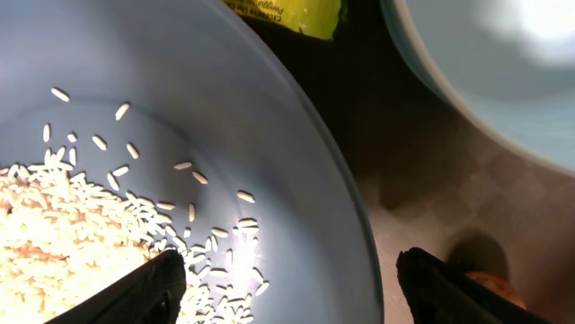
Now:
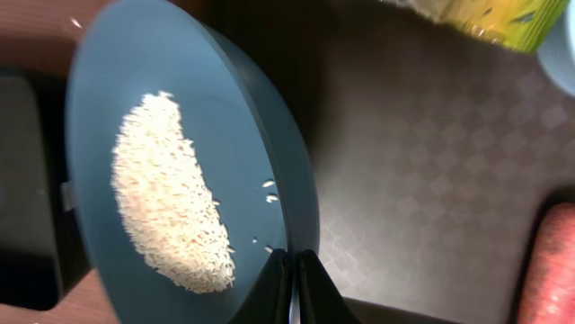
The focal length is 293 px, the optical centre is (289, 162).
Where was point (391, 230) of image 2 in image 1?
out of view
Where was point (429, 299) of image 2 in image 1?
out of view
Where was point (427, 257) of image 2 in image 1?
out of view
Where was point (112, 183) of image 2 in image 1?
out of view
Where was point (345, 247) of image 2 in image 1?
out of view
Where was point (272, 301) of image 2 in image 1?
on the gripper
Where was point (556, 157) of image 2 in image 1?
[449, 204]
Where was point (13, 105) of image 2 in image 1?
out of view
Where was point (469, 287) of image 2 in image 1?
out of view
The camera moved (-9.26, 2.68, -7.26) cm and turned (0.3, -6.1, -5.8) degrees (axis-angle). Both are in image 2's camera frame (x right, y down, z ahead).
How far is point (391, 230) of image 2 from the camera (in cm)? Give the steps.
Match in image 1: out of view, so can't triangulate
Estimated depth ≈ 20.6 cm
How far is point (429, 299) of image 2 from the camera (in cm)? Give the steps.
Match in image 1: out of view, so can't triangulate
Estimated depth ≈ 21.2 cm
